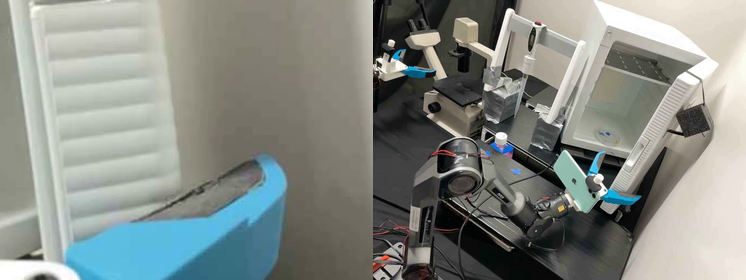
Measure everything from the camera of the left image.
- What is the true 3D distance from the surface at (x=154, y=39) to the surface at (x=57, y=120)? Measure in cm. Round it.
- Somewhere around 3 cm.
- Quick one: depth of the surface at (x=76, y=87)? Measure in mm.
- 123 mm.
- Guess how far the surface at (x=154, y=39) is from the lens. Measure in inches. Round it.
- That's 5 in.
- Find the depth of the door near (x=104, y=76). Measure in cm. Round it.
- Maybe 13 cm.
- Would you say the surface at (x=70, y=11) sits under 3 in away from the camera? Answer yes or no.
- No.
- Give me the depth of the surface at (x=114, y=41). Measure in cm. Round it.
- I'd say 13 cm.
